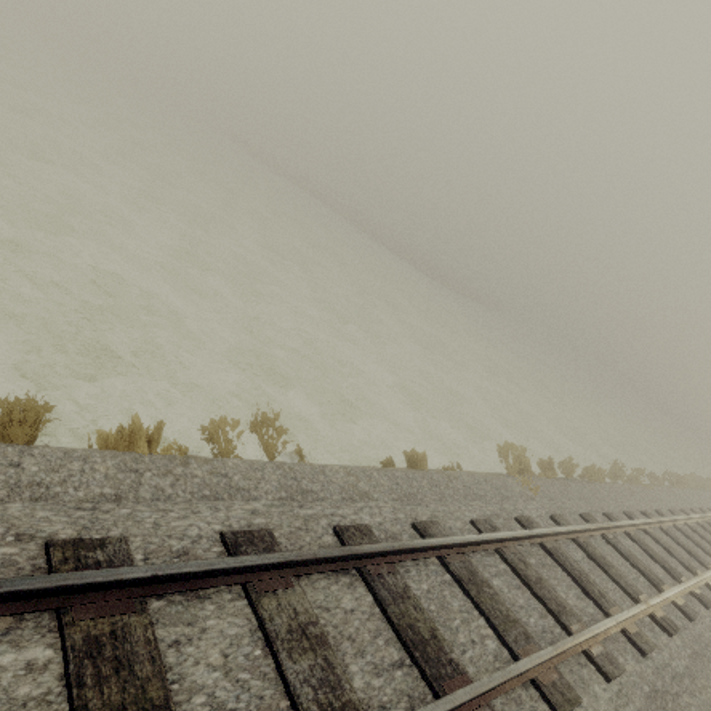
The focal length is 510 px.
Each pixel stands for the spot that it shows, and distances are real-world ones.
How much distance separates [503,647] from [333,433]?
5.54 m

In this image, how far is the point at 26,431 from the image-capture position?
15.8 feet

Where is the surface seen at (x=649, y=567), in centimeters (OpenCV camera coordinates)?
(581, 417, 1006)

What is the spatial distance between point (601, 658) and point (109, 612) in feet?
19.0

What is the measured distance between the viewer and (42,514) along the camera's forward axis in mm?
4017

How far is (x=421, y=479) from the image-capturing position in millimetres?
8425

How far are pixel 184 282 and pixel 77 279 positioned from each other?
320 cm

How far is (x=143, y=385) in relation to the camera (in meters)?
8.55

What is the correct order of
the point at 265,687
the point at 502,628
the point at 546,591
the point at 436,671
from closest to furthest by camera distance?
the point at 265,687 < the point at 436,671 < the point at 502,628 < the point at 546,591

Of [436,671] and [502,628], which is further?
[502,628]

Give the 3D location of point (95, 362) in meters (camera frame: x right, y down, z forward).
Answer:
(-4.19, 0.10, 8.41)

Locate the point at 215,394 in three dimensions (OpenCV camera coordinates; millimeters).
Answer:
(-2540, 702, 9448)

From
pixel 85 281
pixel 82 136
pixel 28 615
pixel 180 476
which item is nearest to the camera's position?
pixel 28 615

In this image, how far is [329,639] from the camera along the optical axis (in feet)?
14.2

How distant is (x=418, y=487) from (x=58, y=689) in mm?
5739

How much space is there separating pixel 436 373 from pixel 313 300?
5.24m

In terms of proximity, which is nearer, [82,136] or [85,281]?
[85,281]

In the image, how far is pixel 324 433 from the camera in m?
10.3

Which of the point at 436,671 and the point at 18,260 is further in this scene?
the point at 18,260

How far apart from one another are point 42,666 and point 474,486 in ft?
24.6

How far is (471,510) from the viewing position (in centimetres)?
815
